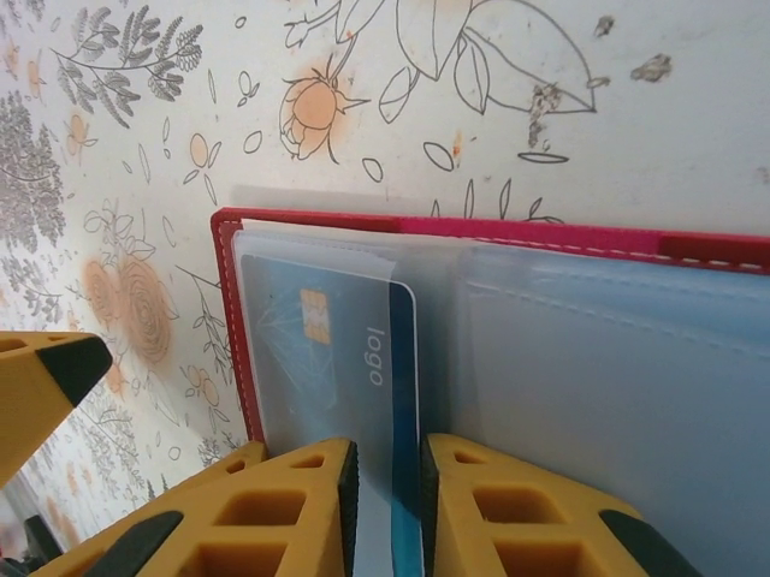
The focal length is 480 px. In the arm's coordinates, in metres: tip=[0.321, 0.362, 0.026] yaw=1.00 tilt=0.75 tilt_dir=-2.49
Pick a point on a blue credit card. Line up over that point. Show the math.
Blue credit card: pixel (332, 341)
Spot straight below the gripper: (400, 452)
Offset right in the picture ≈ -0.017 m
Offset up in the picture ≈ 0.020 m
Picture right, in the arm's axes = (cos(yaw), sin(yaw)) = (cos(1.00), sin(1.00)) = (0.540, 0.841)
Picture up, in the arm's axes = (-sin(yaw), cos(yaw)) = (-0.841, 0.540)
Move = offset right × picture right + offset up × picture up = -0.017 × (0.540, 0.841) + 0.020 × (-0.841, 0.540) = (-0.026, -0.003) m
Target = tip + move = (0.321, 0.362) + (-0.026, -0.003) = (0.295, 0.359) m
Length of the move = √((-0.026)² + (-0.003)²) = 0.026 m
Already lined up (within 0.02 m)? 0.026 ≥ 0.02, so no
